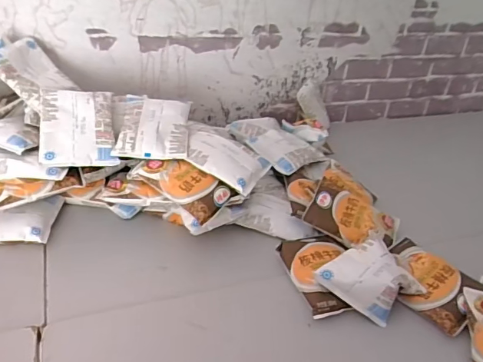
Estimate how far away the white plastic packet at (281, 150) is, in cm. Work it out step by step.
Edge pixels: (225, 126), (326, 158)
Real size ~ 17.6 cm
Size in the image = sqrt((326 - 225)**2 + (158 - 126)**2) = 106 px
Focal length ~ 440 px
Depth = focal length * real size / size in the image = 440 * 17.6 / 106 = 73.1 cm
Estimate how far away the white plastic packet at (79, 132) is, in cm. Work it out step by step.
Edge pixels: (39, 129), (113, 129)
Real size ~ 9.9 cm
Size in the image = 113 - 39 = 74 px
Depth = focal length * real size / size in the image = 440 * 9.9 / 74 = 58.9 cm
